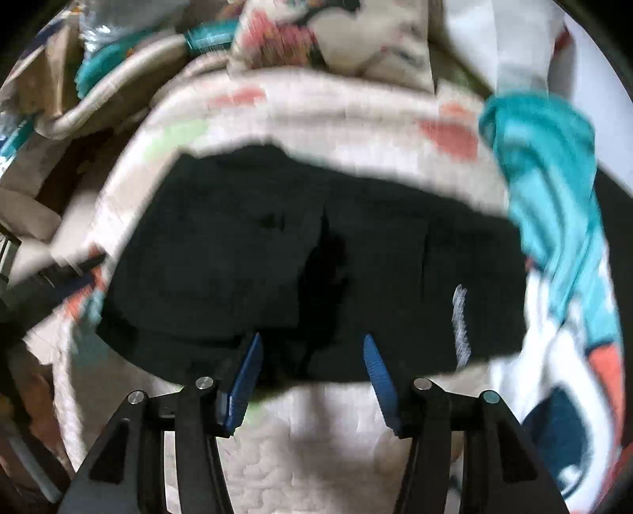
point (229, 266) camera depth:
17.2 cm
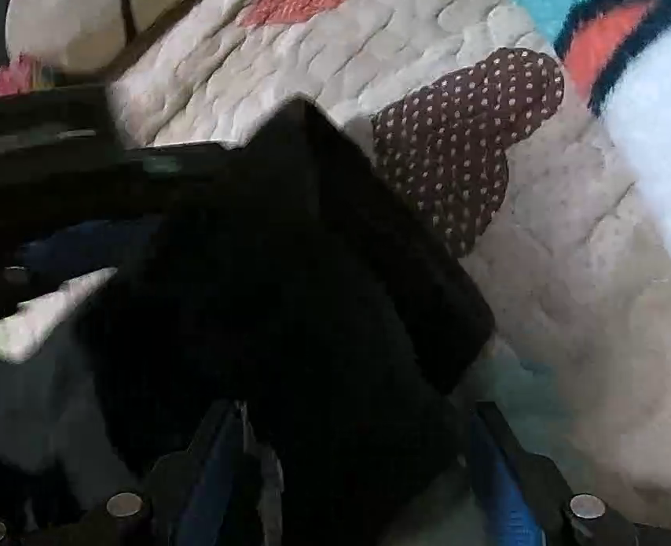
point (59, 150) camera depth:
8.3 cm
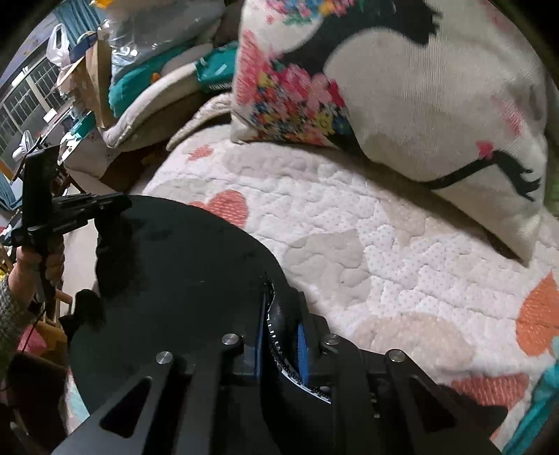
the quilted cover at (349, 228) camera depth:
16.3 cm
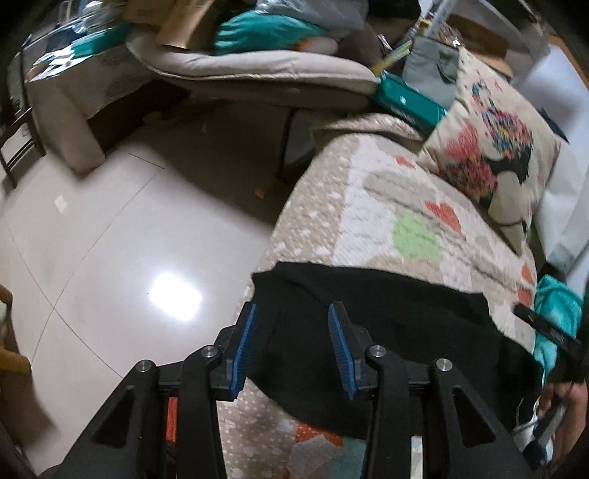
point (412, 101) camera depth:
37.5 cm
